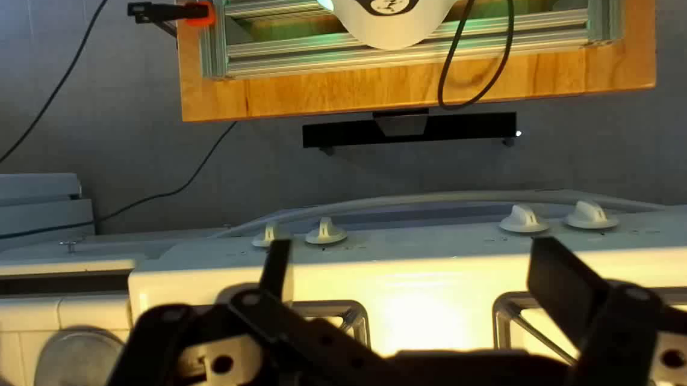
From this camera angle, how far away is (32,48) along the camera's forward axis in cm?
166.2

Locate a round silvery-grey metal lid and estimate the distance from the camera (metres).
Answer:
(75, 363), 0.554 metres

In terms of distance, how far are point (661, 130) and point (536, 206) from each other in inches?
37.07

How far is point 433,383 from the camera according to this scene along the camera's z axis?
0.278ft

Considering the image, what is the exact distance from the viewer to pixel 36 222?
1.331 meters

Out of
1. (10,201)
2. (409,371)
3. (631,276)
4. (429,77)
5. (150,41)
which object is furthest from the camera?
(150,41)

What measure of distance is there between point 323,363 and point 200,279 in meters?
0.504

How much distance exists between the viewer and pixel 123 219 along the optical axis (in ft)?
5.221

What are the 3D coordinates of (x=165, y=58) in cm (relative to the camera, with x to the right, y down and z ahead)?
(-63.7, -48.0, 156.8)

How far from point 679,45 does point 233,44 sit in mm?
1276

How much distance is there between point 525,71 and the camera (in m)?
0.554

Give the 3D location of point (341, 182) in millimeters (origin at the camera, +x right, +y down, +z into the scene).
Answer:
(-9, -34, 1442)

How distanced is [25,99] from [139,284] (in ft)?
5.095

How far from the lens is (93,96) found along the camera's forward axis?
5.316ft

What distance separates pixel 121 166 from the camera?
1603 mm

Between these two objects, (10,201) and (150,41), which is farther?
(150,41)

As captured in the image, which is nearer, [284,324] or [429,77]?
[284,324]

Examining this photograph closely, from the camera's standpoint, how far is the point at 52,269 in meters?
0.642
